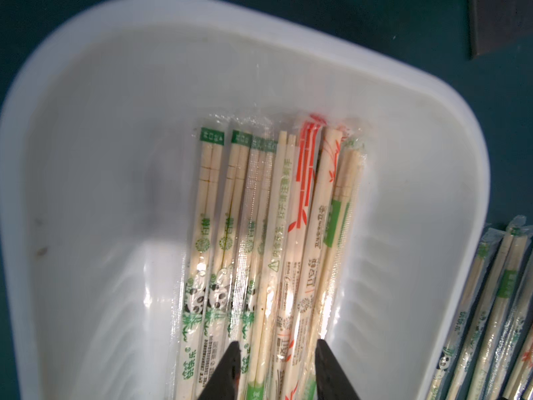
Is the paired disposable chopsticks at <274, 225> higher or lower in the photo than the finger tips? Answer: higher
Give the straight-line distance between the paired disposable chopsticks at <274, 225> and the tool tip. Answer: 5.4 cm
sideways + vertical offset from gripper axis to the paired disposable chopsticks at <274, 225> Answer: 0.3 cm to the left, 2.1 cm up
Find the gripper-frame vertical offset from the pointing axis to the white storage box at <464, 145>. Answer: 7.0 cm up
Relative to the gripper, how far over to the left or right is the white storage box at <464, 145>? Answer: 7.2 cm to the right
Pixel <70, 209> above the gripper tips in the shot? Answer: yes
